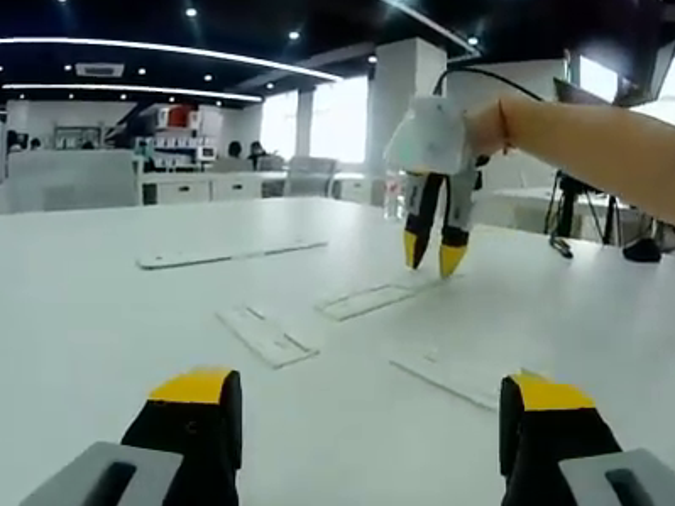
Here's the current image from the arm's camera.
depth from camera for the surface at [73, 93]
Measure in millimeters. The camera sees the surface at [73, 93] at a depth of 4875 millimeters.
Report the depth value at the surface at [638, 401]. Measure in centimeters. From where the picture was taken, the surface at [638, 401] is about 15.5 centimeters away.
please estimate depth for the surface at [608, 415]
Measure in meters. The surface at [608, 415] sits 0.154 meters from the camera.
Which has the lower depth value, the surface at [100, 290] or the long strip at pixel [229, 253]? Of the surface at [100, 290] and the long strip at pixel [229, 253], the one in front from the camera's view is the surface at [100, 290].
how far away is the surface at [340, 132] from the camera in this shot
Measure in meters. The surface at [340, 132] lies at roughly 5.642 meters from the camera.
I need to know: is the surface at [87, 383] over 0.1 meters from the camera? yes
